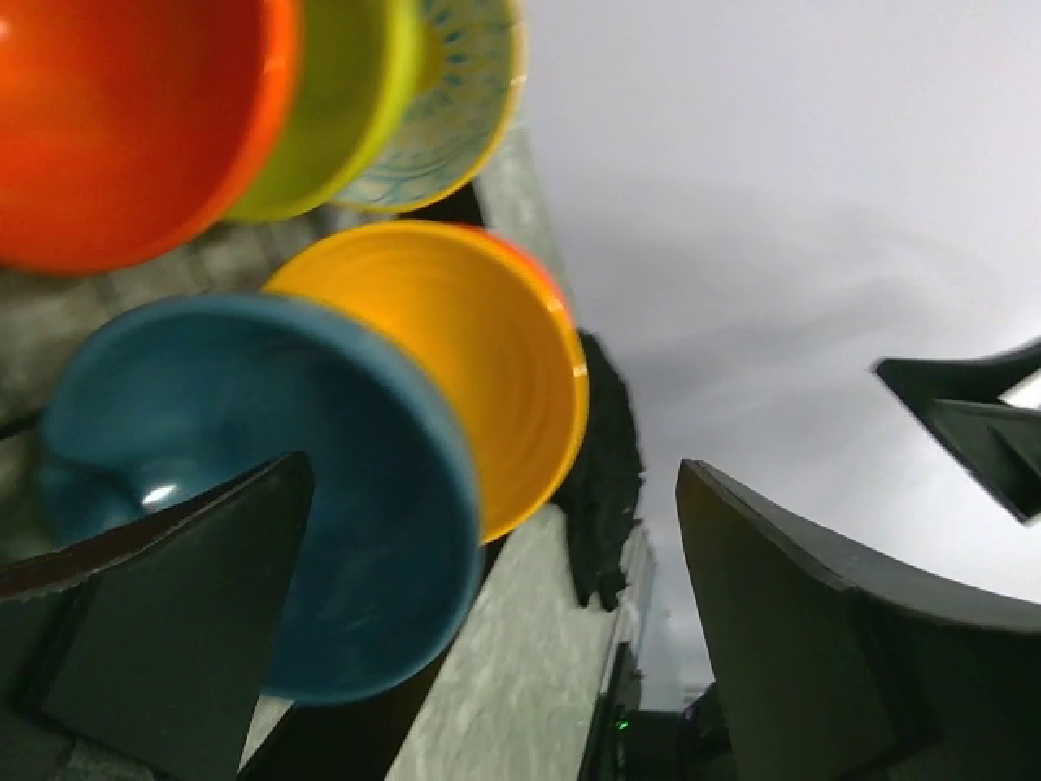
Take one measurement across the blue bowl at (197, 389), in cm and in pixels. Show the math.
Real span ~ 11.2 cm
Edges: (86, 341), (465, 615)
Apparent span = sqrt((465 - 86)**2 + (615 - 341)**2) = 468 px
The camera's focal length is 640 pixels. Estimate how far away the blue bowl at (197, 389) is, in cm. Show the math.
Distance = focal length * real span / apparent span = 640 * 11.2 / 468 = 15.3 cm
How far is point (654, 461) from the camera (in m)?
0.774
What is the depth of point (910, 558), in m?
0.732
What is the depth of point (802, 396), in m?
0.689
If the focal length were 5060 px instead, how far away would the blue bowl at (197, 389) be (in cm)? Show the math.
Distance = focal length * real span / apparent span = 5060 * 11.2 / 468 = 121.1 cm
